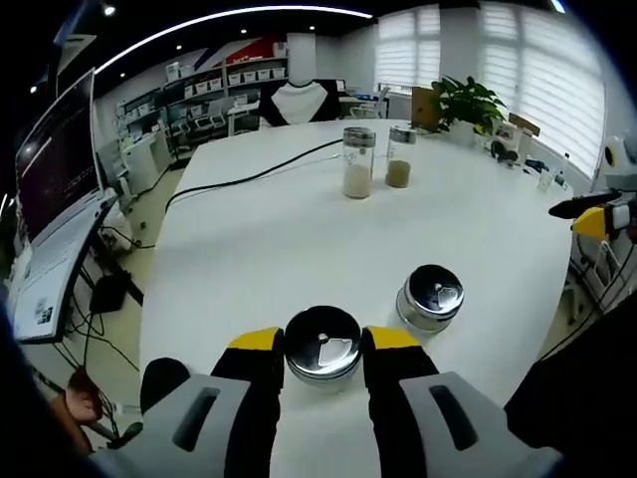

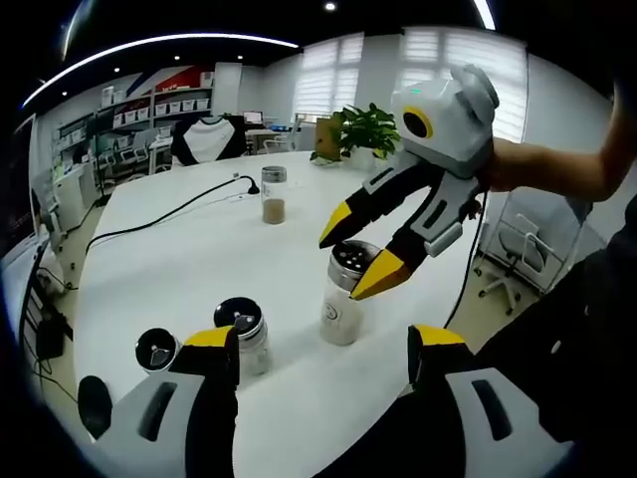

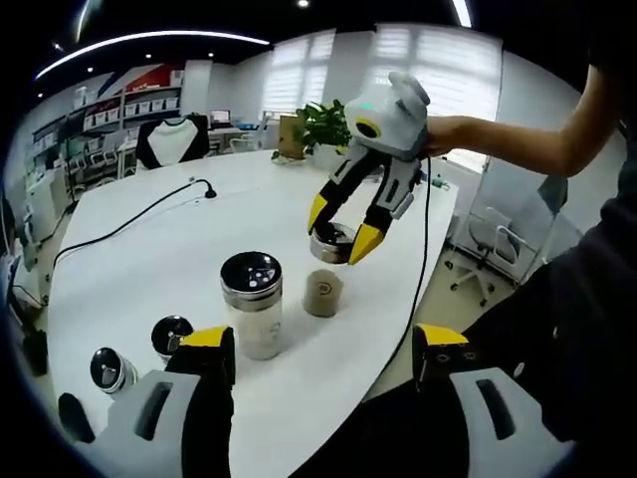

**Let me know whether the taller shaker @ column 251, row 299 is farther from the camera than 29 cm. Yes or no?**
No

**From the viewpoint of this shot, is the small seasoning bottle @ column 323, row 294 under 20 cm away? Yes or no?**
No

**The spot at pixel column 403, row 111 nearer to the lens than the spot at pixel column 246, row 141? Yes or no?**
Yes

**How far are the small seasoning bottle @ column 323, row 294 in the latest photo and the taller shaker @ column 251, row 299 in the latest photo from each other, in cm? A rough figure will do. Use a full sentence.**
The vector from the small seasoning bottle @ column 323, row 294 in the latest photo to the taller shaker @ column 251, row 299 in the latest photo has a length of 12 cm.

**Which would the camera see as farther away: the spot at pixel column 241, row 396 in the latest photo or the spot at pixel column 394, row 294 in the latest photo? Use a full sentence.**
Checking the spot at pixel column 241, row 396 in the latest photo against the spot at pixel column 394, row 294 in the latest photo, the farther from the camera turns out to be the spot at pixel column 394, row 294 in the latest photo.

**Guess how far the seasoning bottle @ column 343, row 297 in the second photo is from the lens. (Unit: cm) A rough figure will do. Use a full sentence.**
The depth of the seasoning bottle @ column 343, row 297 in the second photo is 19 cm.

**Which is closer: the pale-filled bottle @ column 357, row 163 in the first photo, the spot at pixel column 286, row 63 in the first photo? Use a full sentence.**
Looking at the pale-filled bottle @ column 357, row 163 in the first photo and the spot at pixel column 286, row 63 in the first photo, what sits nearer the lens is the pale-filled bottle @ column 357, row 163 in the first photo.

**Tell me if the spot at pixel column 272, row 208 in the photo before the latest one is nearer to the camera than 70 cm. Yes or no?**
Yes

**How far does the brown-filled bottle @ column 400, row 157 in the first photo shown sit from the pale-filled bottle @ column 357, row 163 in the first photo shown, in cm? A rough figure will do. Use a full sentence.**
The Euclidean distance from the pale-filled bottle @ column 357, row 163 in the first photo shown to the brown-filled bottle @ column 400, row 157 in the first photo shown measures 11 cm.

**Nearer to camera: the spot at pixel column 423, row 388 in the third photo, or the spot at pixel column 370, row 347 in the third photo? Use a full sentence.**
Of the spot at pixel column 370, row 347 in the third photo and the spot at pixel column 423, row 388 in the third photo, the one nearer the lens is the spot at pixel column 423, row 388 in the third photo.

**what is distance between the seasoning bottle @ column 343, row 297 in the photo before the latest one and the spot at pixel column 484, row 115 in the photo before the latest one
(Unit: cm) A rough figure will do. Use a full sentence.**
The distance of the seasoning bottle @ column 343, row 297 in the photo before the latest one from the spot at pixel column 484, row 115 in the photo before the latest one is about 19 cm.

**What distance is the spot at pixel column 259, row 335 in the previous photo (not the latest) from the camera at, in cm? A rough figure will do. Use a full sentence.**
The z-distance from the camera to the spot at pixel column 259, row 335 in the previous photo (not the latest) is 15 cm.

